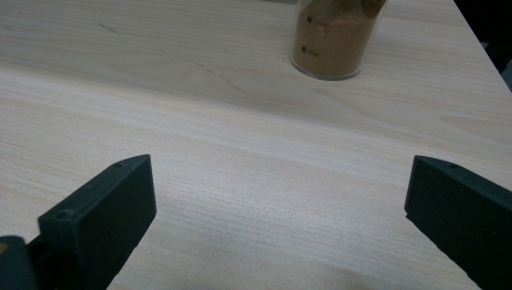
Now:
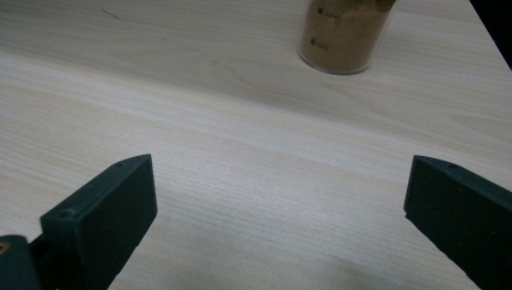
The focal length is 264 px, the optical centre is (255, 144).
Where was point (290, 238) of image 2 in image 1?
[284, 240]
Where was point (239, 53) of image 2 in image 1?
[233, 62]
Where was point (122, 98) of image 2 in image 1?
[119, 109]
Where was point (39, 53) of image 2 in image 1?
[38, 68]
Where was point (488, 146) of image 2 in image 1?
[477, 146]
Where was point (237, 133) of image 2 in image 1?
[231, 140]
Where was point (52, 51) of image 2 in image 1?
[51, 65]
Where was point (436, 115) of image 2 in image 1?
[426, 117]
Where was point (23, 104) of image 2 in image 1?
[23, 117]
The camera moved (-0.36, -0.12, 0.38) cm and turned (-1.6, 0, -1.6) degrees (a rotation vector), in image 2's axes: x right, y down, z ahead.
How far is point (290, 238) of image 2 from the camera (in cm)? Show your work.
In image 1: (284, 240)
Lens distortion: small
Without the rotation = (284, 240) rotated by (1.6, 0, 1.6) degrees = (281, 232)
Shift in x = 281 - 290 = -9 px, too small to triangulate
Depth: about 12.0 cm
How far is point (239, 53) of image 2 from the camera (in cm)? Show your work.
In image 1: (233, 62)
Lens distortion: small
Without the rotation = (233, 62) rotated by (1.6, 0, 1.6) degrees = (235, 53)
Shift in x = 235 - 239 = -4 px, too small to triangulate
Depth: about 22.0 cm
